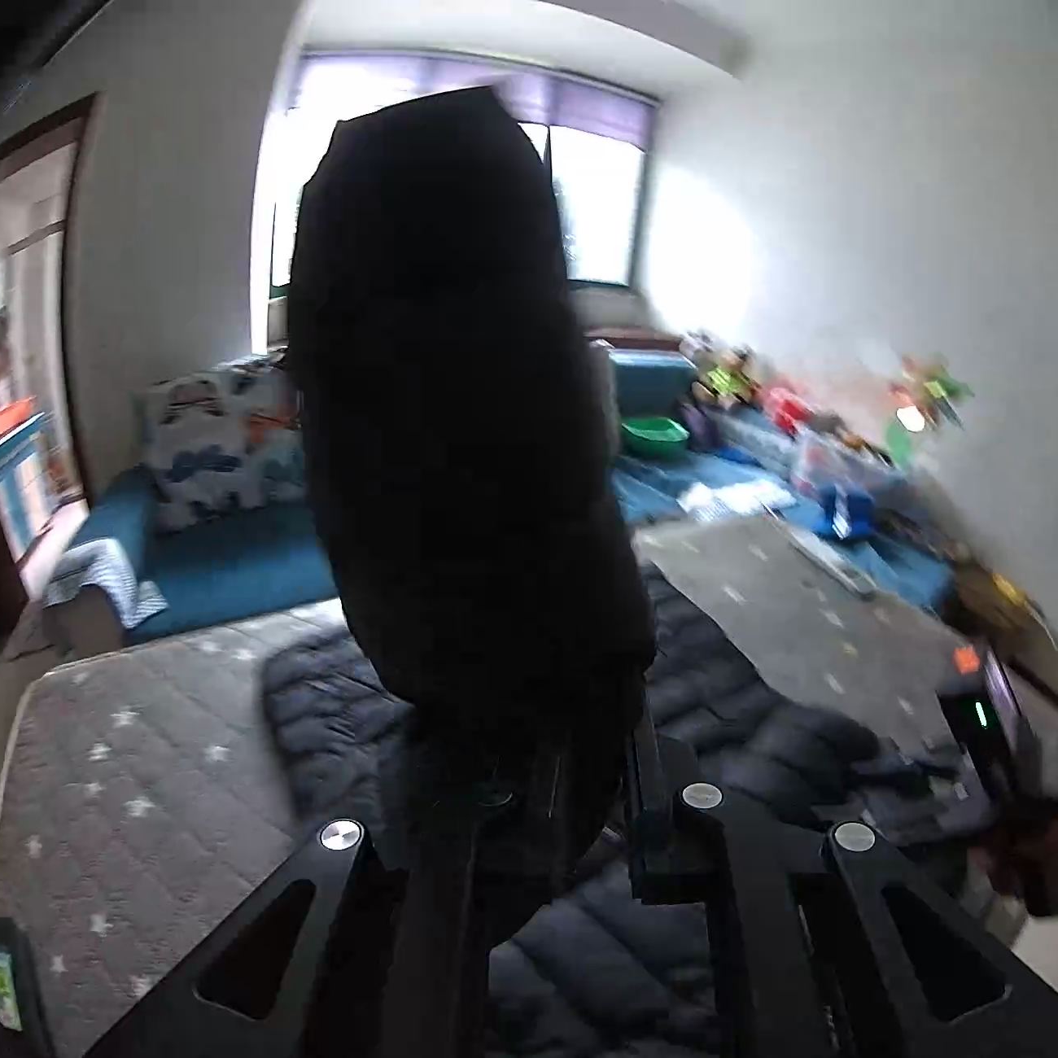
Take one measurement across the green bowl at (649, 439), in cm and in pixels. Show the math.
Physical size ≈ 32.2 cm
Edges: (622, 437), (688, 437)
Size in the image = 688 - 622 = 66 px
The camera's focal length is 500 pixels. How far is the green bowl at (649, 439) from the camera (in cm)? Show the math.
Depth = focal length × physical size / size in the image = 500 × 32.2 / 66 = 243.9 cm
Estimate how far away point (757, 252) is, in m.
2.322
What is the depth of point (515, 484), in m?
0.076
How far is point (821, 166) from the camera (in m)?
1.752
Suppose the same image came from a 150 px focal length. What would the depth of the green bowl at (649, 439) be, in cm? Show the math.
Depth = focal length × physical size / size in the image = 150 × 32.2 / 66 = 73.2 cm
